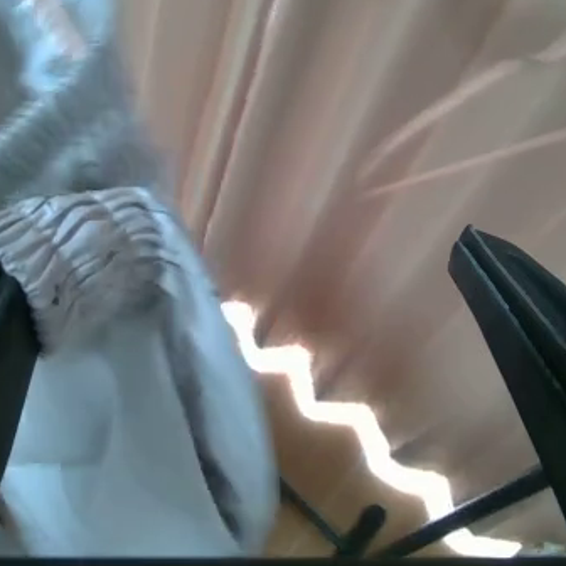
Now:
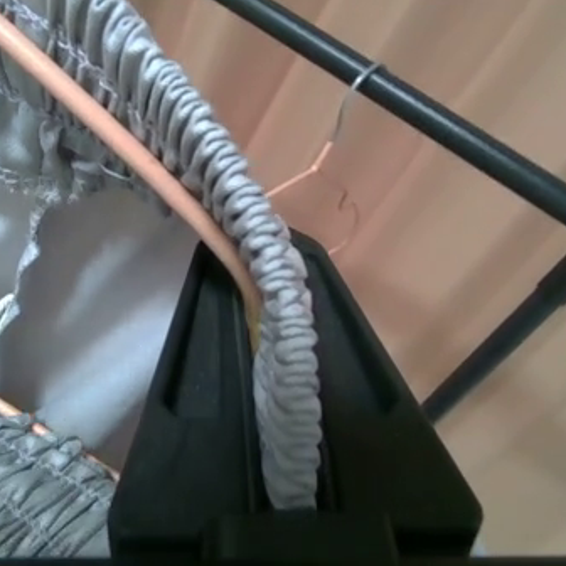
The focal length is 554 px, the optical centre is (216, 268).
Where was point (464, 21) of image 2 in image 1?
out of view
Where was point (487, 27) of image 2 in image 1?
out of view
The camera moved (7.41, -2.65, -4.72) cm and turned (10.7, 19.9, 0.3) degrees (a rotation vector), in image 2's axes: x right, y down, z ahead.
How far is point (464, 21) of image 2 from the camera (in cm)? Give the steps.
Same point in image 1: out of view, so can't triangulate
Estimated depth ≈ 55.3 cm
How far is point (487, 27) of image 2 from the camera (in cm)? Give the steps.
Same point in image 1: out of view, so can't triangulate
Estimated depth ≈ 54.9 cm
